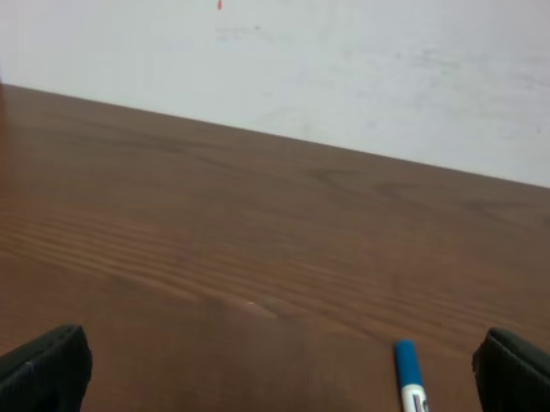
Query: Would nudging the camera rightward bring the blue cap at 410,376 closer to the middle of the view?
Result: yes
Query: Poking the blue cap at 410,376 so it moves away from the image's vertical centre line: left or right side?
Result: left
